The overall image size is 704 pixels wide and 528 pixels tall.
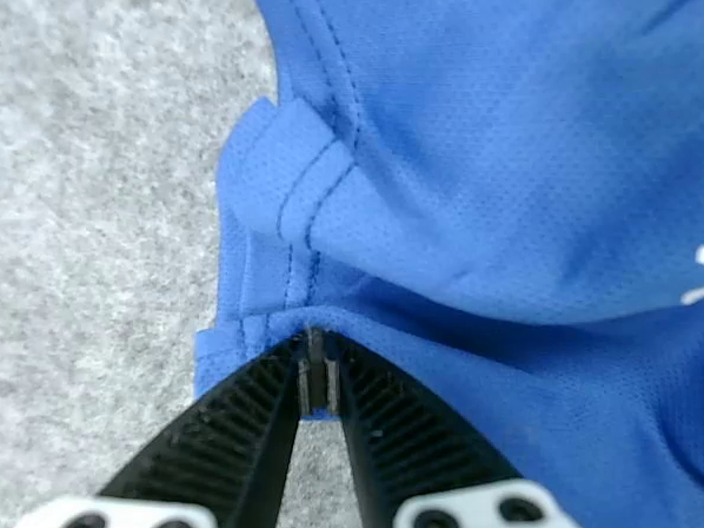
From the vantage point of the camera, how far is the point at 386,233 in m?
0.114

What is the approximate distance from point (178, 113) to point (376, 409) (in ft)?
0.255

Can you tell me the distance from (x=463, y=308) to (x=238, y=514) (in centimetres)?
6.2

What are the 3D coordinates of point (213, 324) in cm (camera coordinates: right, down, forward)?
(-3.4, 1.5, 13.0)

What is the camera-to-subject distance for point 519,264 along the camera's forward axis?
0.365 feet

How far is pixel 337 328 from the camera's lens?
0.125 metres

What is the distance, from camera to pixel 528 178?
0.110 metres

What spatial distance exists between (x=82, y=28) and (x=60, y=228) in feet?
0.147

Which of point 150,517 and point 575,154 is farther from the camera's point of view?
point 575,154

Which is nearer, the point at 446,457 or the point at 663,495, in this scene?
the point at 446,457

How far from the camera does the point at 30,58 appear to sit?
0.117 metres

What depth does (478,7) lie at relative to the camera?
0.357 ft

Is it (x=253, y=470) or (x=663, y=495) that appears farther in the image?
(x=663, y=495)

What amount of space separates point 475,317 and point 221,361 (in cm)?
6.0

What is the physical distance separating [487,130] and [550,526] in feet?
0.241

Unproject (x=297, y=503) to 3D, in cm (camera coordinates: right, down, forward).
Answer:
(-1.4, 6.3, 14.2)

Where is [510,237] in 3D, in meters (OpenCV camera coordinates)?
(0.033, -0.006, 0.112)

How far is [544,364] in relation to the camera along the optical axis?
12.6 cm

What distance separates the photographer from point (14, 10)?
0.114 m

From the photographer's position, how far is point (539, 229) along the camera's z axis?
11.1cm

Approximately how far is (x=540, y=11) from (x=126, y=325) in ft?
0.381
